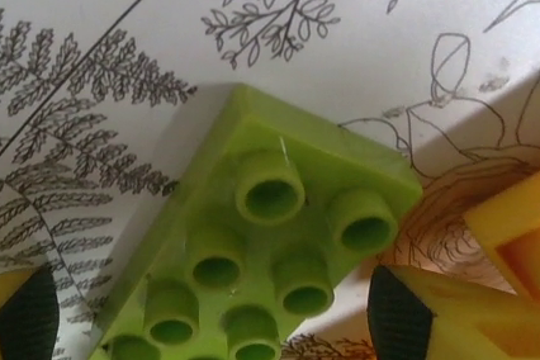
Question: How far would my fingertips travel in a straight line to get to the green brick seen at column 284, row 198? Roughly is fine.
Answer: 3 cm

